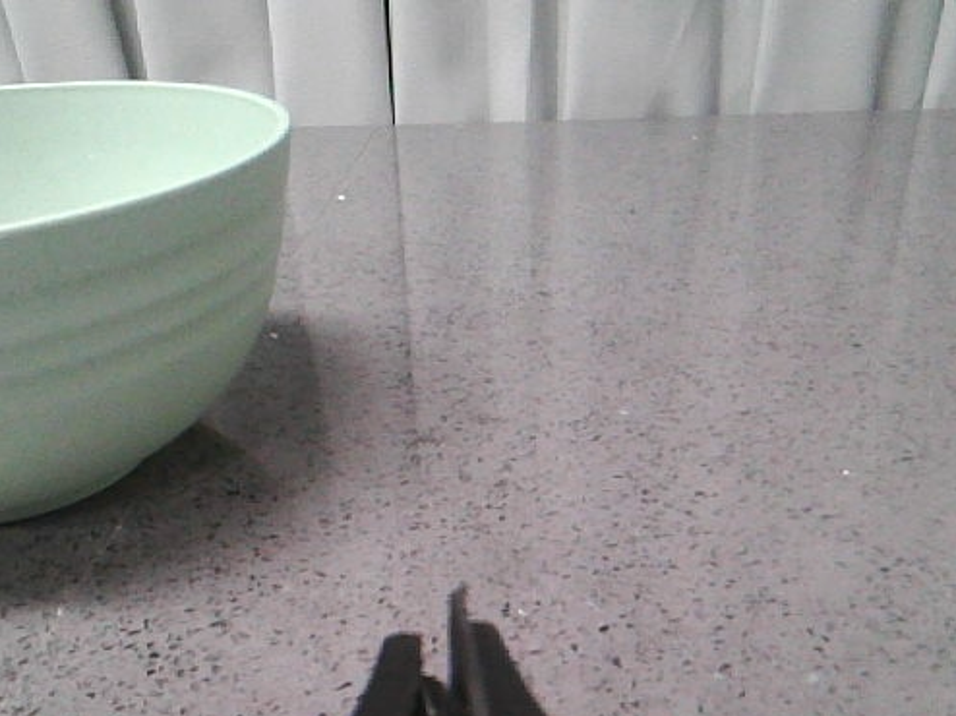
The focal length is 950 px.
Q: how far are the fingertips from the bowl at (24, 289)?
1. 136 mm 2. 516 mm 3. 70 mm 4. 264 mm
1.
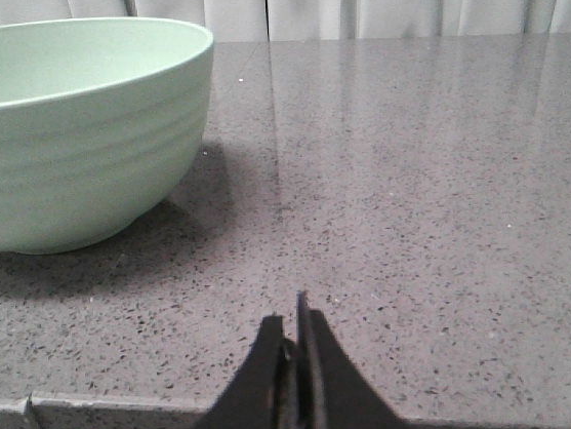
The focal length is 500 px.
Q: how far are the fingertips from the bowl at (73, 133)?
1. 253 mm 2. 136 mm
2.
